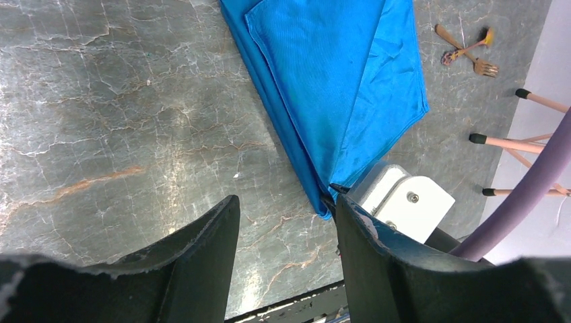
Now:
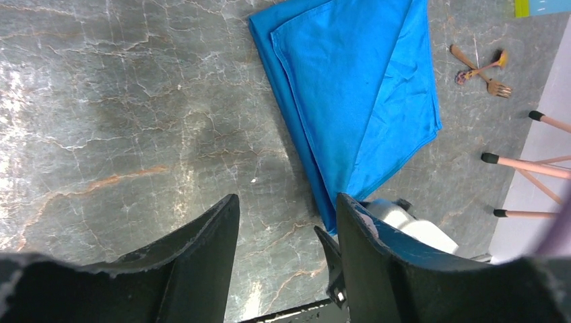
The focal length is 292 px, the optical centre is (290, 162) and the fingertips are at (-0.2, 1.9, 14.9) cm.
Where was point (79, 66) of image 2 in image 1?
[32, 65]
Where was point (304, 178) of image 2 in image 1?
[289, 170]
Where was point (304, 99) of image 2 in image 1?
[286, 84]
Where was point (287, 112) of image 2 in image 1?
[268, 101]
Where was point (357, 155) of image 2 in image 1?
[344, 138]
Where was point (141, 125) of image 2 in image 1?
[110, 125]
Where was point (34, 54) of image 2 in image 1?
out of view
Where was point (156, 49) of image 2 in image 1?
[119, 42]
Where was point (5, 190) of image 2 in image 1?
out of view
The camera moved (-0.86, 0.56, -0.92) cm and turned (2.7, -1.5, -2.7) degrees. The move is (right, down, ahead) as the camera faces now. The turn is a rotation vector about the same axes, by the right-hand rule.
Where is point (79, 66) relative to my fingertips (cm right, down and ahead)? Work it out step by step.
In image 1: (32, 65)
Lens distortion: small
Corrected for the turn = (32, 65) rotated by (-2.7, 1.5, 2.7) degrees = (53, 71)
Disparity in x = 53 - 79 = -26 px
Pixels from centre = 53 - 290 = -237 px
Depth = (focal length * move right - pixels from centre * move ahead) / disparity = (292 * (-0.86) - (-237) * (-0.92)) / (-26) = (-251.12 - 218.04) / (-26) = -469.16 / (-26) = 18.0 cm
Right of the camera = (x - centre x) * depth / focal length = (79 - 290) * 18.0 / 292 = -13.0 cm
Down from the camera = (y - centre y) * depth / focal length = (66 - 162) * 18.0 / 292 = -5.9 cm
From the fingertips = (right, down, depth) - fingertips = (-13.0, -5.9, 18.0) - (-0.2, 1.9, 14.9) = (-12.8, -7.8, 3.1) cm
If I closed now, would that point be between the fingertips? no
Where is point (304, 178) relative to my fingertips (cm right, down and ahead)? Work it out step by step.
In image 1: (289, 170)
Lens distortion: small
Corrected for the turn = (289, 170) rotated by (-2.7, 1.5, 2.7) degrees = (296, 184)
Disparity in x = 296 - 304 = -8 px, too small to triangulate
Depth ≈ 31.3 cm
Right of the camera = (x - centre x) * depth / focal length = (304 - 290) * 31.3 / 292 = 1.5 cm
Down from the camera = (y - centre y) * depth / focal length = (178 - 162) * 31.3 / 292 = 1.7 cm
From the fingertips = (right, down, depth) - fingertips = (1.5, 1.7, 31.3) - (-0.2, 1.9, 14.9) = (1.7, -0.2, 16.4) cm
If I closed now, would that point be between the fingertips? no
